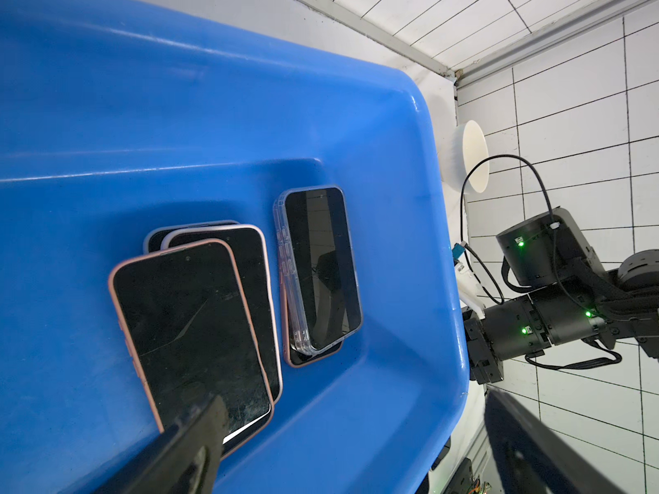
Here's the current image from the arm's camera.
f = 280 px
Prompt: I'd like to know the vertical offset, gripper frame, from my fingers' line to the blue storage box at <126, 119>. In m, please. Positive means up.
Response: 0.079

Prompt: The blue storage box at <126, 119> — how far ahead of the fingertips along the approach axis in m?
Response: 0.094

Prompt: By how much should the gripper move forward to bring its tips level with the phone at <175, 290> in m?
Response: 0.092

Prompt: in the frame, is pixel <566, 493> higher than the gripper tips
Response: no

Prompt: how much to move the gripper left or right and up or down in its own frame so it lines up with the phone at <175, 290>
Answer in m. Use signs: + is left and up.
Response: 0.113, -0.021

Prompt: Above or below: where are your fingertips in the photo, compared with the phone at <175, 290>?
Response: below

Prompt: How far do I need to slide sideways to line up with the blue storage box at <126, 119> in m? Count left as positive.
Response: 0.113

